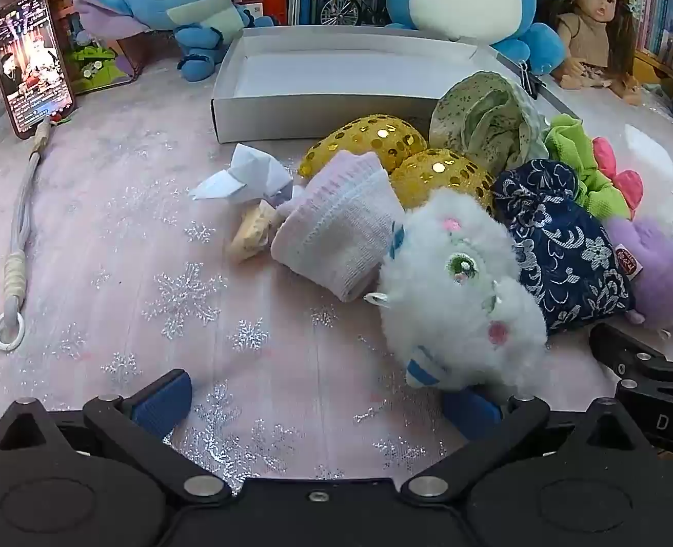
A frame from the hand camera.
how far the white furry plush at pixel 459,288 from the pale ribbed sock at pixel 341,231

Approximately 55 millimeters.

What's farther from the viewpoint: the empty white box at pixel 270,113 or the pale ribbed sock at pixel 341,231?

The empty white box.

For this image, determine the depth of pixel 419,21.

Approximately 395 millimeters.

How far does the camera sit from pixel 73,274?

Approximately 173 millimeters.

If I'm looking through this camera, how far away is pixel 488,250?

Approximately 138 millimeters.

